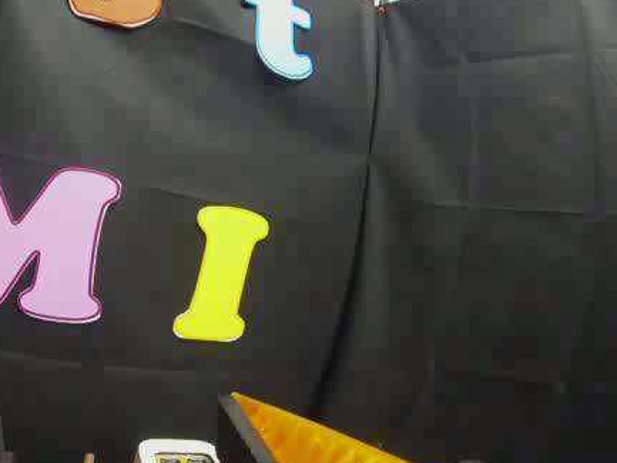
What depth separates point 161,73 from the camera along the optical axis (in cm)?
85.1

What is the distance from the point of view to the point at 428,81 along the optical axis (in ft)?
3.85

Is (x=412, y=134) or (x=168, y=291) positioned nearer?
(x=168, y=291)

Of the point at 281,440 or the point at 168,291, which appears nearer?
the point at 281,440

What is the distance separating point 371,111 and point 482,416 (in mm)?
890

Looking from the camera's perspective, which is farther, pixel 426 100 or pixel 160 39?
pixel 426 100

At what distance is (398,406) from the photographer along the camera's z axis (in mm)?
1027

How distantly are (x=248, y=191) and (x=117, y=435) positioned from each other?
2.047 feet

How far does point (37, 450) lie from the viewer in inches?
27.01

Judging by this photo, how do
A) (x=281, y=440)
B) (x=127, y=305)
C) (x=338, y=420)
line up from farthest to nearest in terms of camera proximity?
1. (x=338, y=420)
2. (x=127, y=305)
3. (x=281, y=440)

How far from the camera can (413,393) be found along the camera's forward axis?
39.99 inches

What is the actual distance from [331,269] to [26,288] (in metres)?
0.67

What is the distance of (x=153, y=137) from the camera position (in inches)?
32.84

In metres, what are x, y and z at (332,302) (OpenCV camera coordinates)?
(0.064, 0.188, 1.097)

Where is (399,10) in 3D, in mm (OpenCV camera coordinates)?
(340, -729, 1266)

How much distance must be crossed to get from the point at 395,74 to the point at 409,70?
1.78 inches

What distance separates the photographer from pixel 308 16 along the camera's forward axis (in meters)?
1.11

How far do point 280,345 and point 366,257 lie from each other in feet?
1.03

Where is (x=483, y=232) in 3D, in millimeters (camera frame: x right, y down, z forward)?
(410, 9, 1022)

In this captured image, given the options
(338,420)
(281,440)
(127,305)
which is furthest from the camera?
(338,420)

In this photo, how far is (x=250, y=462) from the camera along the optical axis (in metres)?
0.11

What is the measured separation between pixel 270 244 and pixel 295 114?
13.48 inches

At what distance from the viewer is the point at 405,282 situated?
1.10 m
